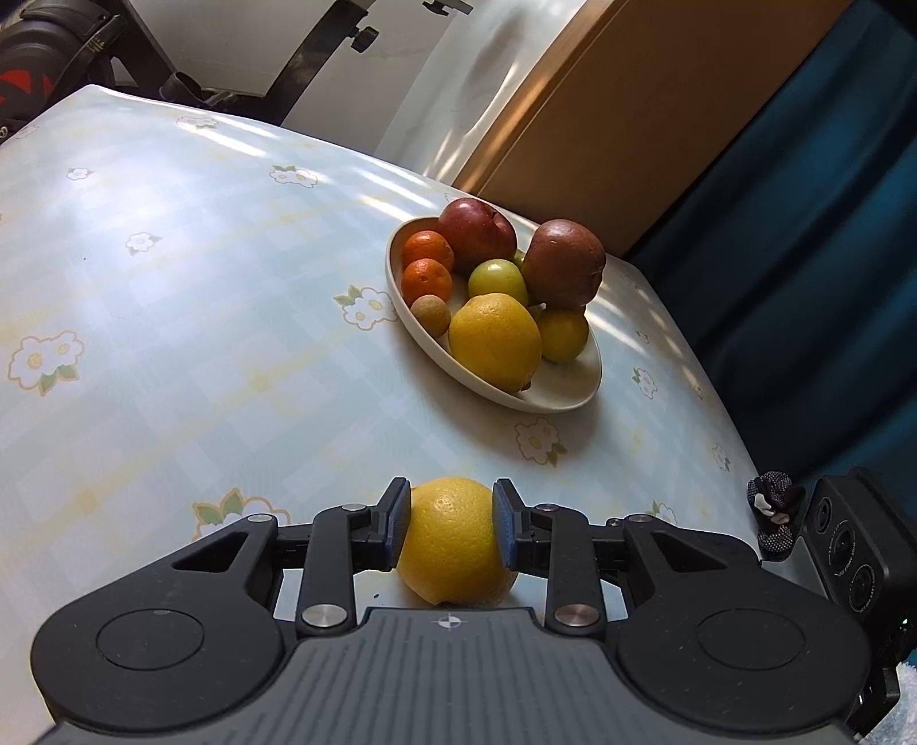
The way the red apple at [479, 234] must go, vertically in the frame, to land at the bowl at [568, 386] is down.
In camera directions, the yellow fruit at [494, 340] must be moved to the green fruit at [498, 275] by 0.8 centimetres to the right, 5.3 centimetres up and 5.0 centimetres forward.
